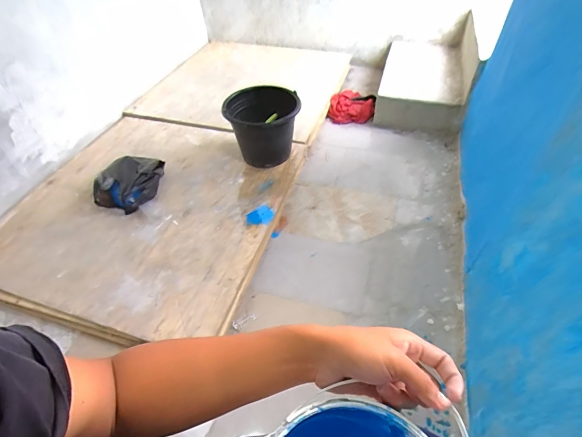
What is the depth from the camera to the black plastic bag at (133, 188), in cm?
147.7
